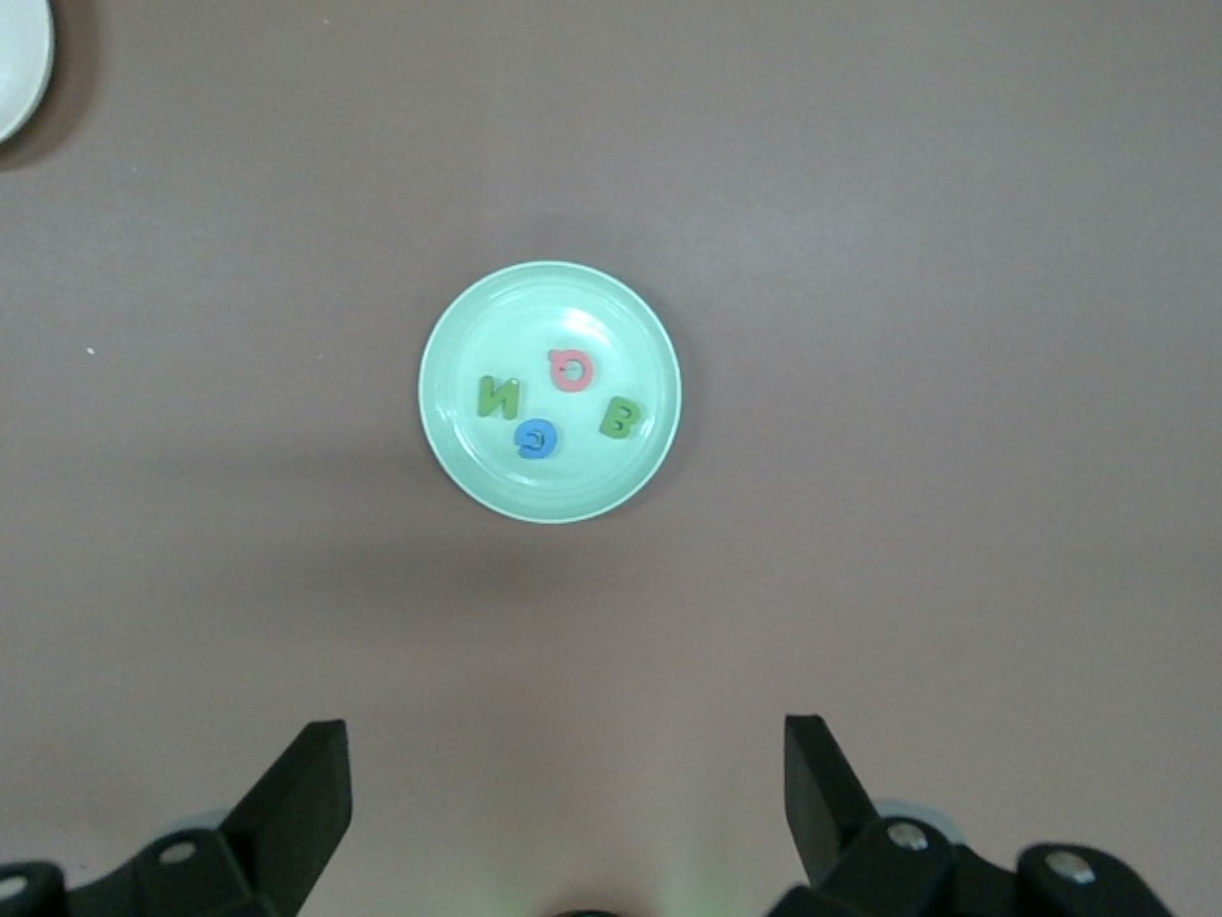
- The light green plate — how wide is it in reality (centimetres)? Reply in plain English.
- The light green plate is approximately 19.8 centimetres in width.
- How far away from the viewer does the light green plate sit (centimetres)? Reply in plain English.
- The camera is separated from the light green plate by 57.6 centimetres.
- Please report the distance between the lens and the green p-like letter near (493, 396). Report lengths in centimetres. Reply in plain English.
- Along the camera's viewing axis, the green p-like letter near (493, 396) is 57.8 centimetres out.
